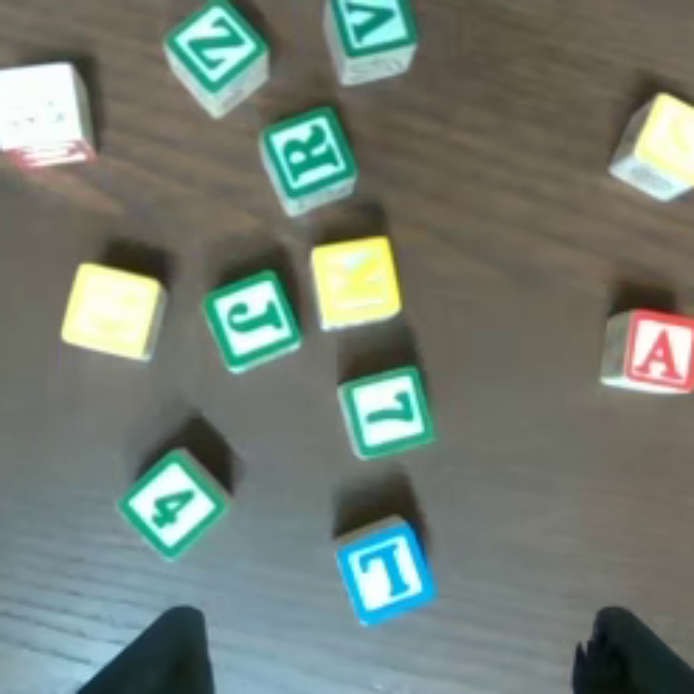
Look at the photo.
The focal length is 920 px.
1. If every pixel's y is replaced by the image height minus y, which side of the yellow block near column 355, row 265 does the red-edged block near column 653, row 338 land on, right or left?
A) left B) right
B) right
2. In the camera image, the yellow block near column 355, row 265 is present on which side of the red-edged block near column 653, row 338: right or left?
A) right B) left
B) left
